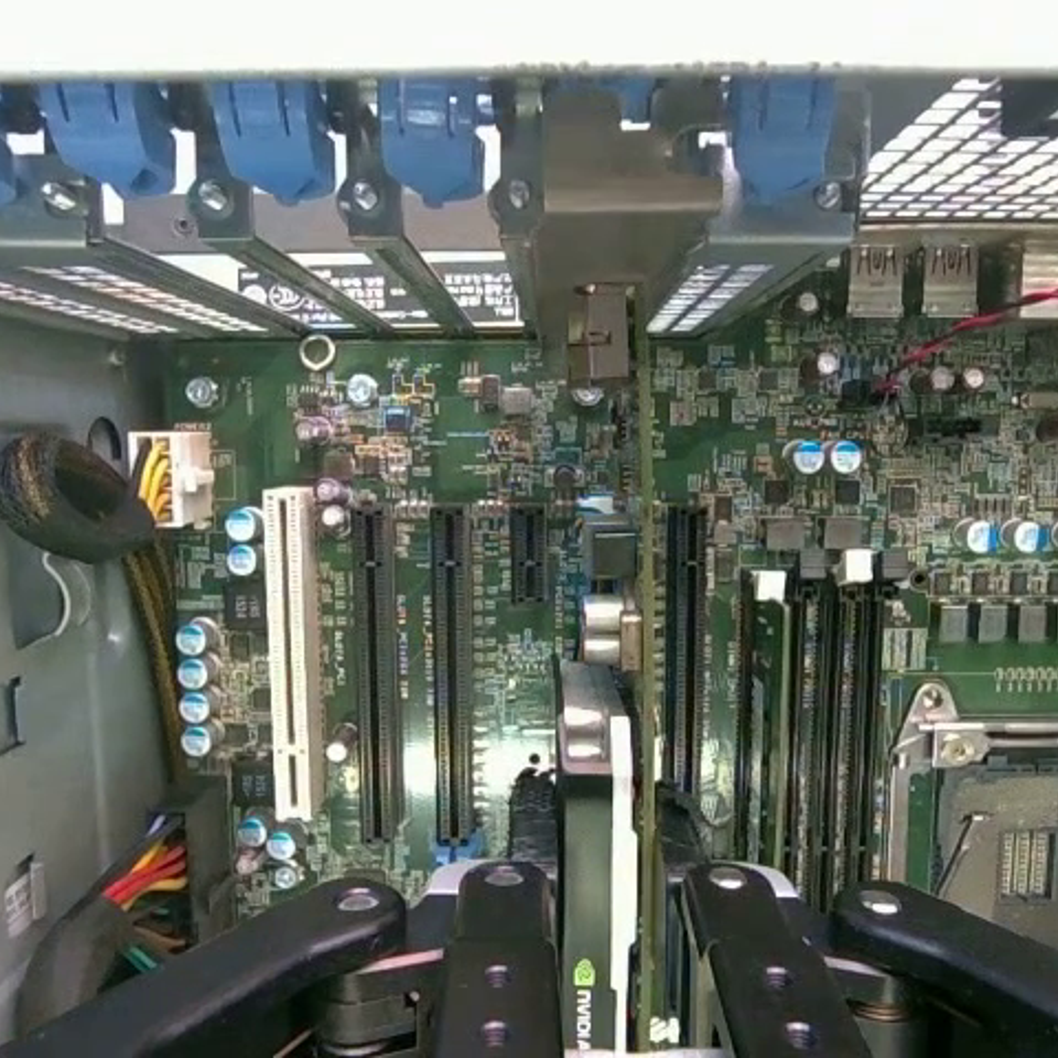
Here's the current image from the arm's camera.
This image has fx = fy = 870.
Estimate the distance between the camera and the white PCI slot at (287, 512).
About 21.7 centimetres.
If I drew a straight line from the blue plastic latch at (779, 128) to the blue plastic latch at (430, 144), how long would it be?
About 4.1 centimetres apart.
